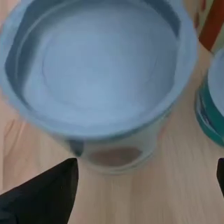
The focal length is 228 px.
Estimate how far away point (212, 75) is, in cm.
12.8
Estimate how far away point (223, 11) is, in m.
0.139
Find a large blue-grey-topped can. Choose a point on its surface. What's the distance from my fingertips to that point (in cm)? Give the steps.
Where the fingertips would meet: at (151, 167), depth ≈ 10.9 cm
Large blue-grey-topped can: at (97, 66), depth ≈ 7.6 cm
Ahead = object depth - fingertip depth = 7.6 - 10.9 = -3.3 cm
Right of the fingertips ≈ -2.2 cm
Down from the fingertips ≈ -3.9 cm
Total distance = √(ahead² + right² + down²) = √((-3.3)² + (-2.2)² + (-3.9)²) = 5.6 cm
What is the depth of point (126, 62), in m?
0.077
